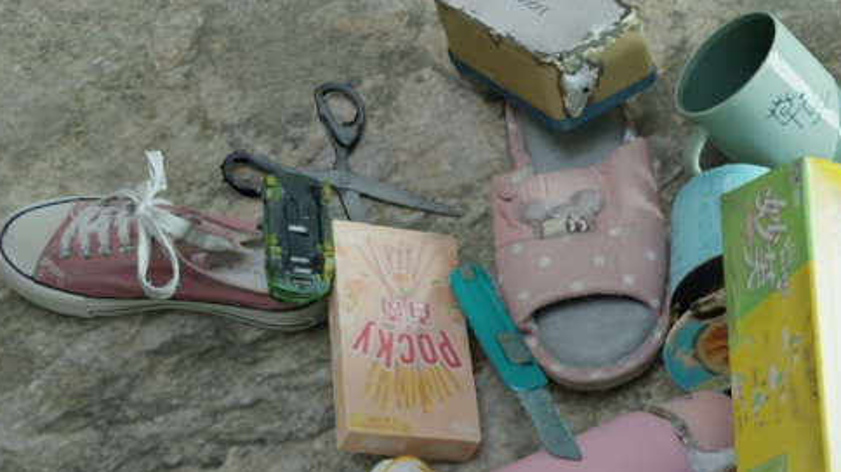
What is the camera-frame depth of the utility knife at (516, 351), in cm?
93.2
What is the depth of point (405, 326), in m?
0.969
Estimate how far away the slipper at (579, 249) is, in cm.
103.7
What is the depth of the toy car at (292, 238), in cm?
99.2
